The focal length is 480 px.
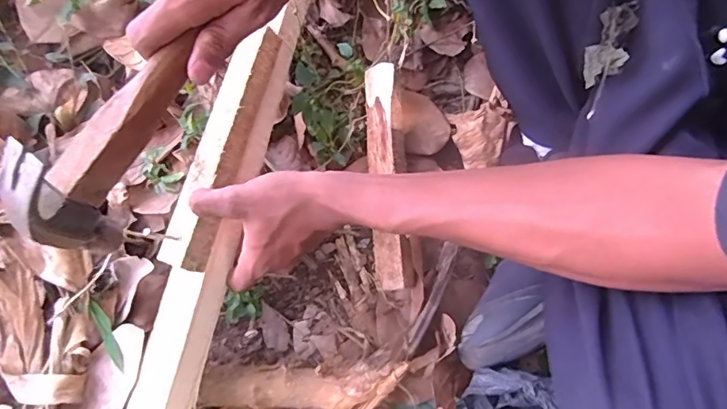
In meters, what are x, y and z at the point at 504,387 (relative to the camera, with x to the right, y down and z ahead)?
(0.098, 0.128, 0.339)

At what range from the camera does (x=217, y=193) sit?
0.356m

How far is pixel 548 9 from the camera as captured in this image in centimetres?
39.5

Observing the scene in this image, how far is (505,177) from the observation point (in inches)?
11.96

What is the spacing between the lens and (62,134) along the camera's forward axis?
1.532 ft

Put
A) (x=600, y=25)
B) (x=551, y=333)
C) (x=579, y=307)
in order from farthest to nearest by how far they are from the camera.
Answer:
(x=600, y=25)
(x=551, y=333)
(x=579, y=307)

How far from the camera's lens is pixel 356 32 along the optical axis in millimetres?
504

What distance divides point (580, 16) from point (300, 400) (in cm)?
38.6

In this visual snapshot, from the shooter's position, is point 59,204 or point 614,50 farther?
point 614,50

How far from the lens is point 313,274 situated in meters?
0.468

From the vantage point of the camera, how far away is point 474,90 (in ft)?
1.631

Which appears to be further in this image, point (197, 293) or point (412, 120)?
point (412, 120)

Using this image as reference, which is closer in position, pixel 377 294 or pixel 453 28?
pixel 377 294

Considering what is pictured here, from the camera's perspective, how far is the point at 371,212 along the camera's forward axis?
0.327m

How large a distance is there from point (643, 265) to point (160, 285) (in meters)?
0.388

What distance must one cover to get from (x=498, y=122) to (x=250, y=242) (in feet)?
0.835

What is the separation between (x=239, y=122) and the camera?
0.395 metres

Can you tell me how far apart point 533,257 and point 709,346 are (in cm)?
9.3

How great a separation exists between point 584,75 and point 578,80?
17 mm

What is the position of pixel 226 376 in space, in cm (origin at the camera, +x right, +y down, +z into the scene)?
(-11.6, 14.6, 41.1)

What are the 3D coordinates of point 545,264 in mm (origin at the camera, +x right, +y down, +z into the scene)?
(106, 35, 282)

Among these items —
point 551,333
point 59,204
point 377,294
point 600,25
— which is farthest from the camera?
point 377,294

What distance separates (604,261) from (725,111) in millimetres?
212
